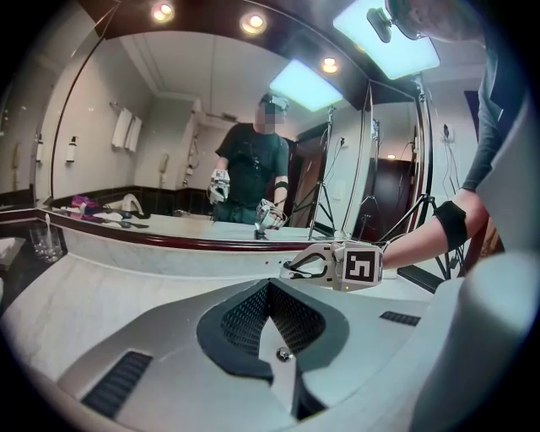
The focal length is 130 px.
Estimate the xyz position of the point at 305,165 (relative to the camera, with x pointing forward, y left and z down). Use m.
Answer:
(1.797, -0.551, -0.739)

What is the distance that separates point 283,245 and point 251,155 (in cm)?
71.8

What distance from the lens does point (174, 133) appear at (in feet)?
3.869

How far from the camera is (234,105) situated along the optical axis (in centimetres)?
138.6

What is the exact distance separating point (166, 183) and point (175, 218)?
891 millimetres

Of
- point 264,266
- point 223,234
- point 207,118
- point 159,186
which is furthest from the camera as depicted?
point 207,118

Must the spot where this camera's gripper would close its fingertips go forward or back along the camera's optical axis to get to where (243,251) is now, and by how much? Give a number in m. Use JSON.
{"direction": "forward", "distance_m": 0.259}

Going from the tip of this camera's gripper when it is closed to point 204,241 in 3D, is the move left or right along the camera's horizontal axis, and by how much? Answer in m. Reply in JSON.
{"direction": "left", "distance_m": 0.183}

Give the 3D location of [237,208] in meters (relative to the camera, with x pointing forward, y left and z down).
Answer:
(0.976, 0.239, -0.048)

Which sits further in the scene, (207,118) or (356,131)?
(207,118)

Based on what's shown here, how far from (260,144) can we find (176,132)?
3.955 feet

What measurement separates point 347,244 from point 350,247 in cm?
1.2

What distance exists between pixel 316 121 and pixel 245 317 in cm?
192.6

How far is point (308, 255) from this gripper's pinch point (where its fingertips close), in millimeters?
199

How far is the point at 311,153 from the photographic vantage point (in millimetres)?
1639

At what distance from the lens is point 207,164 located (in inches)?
75.45

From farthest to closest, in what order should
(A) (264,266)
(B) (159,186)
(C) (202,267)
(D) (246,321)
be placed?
(B) (159,186) > (A) (264,266) > (C) (202,267) > (D) (246,321)

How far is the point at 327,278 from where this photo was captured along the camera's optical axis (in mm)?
238

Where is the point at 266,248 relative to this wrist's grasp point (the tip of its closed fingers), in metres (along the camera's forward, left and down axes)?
(0.286, 0.014, 0.053)

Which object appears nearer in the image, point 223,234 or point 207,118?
point 223,234

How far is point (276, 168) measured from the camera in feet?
3.110

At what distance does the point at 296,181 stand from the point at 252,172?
1172mm

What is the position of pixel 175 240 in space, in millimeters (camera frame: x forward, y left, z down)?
(293, 246, 67)

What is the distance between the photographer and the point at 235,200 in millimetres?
941

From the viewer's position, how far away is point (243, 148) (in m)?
0.844

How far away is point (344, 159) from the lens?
37.30 inches

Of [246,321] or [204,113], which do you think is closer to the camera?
[246,321]
